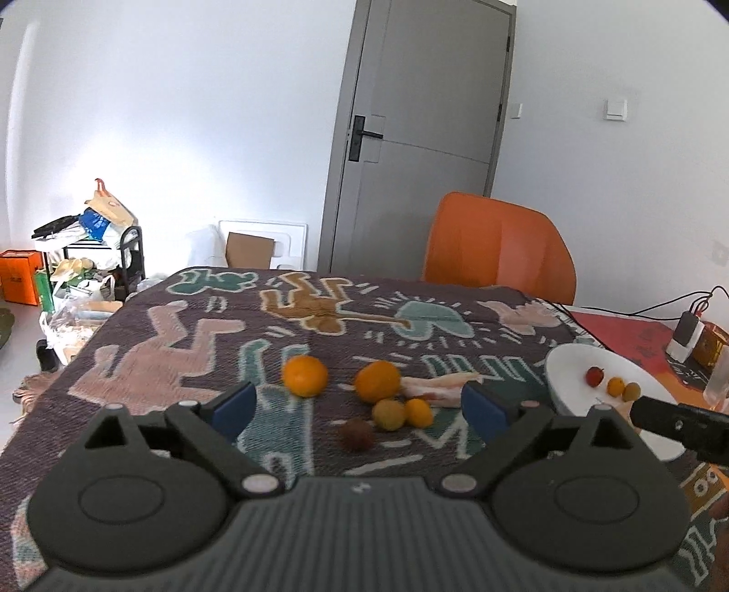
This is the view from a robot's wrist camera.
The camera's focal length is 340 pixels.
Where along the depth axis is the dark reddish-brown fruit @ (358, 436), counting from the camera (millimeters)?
approximately 235 millimeters
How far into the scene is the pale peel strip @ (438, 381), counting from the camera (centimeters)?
approximately 30.8 centimeters
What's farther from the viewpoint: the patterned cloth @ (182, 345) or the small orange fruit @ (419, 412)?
the patterned cloth
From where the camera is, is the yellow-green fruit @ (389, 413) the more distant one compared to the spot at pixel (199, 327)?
no
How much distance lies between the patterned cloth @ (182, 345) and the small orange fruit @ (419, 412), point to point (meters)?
approximately 0.242 meters
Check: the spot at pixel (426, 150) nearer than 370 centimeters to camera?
yes
